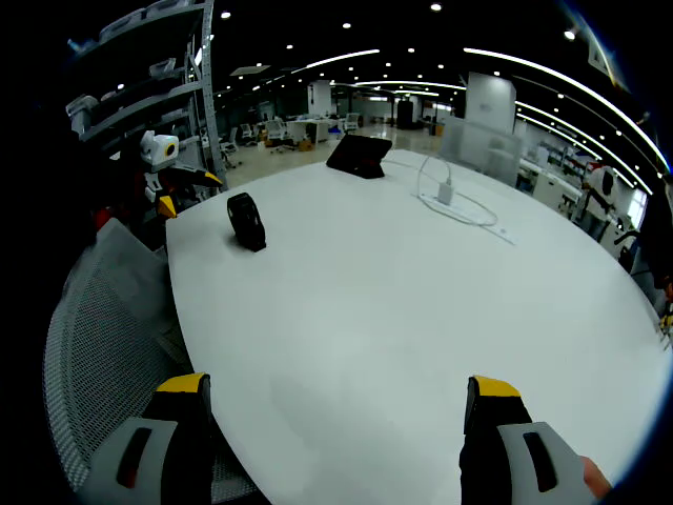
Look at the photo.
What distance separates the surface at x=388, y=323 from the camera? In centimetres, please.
Approximately 25.4 centimetres.
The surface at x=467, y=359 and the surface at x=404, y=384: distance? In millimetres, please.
Approximately 83 millimetres.
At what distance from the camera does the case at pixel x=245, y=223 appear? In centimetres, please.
Approximately 35.9 centimetres.
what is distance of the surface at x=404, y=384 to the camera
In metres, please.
Approximately 0.196 metres.
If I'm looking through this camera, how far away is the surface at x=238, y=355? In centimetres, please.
Approximately 22.1 centimetres.
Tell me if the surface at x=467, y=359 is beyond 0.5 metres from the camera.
No.
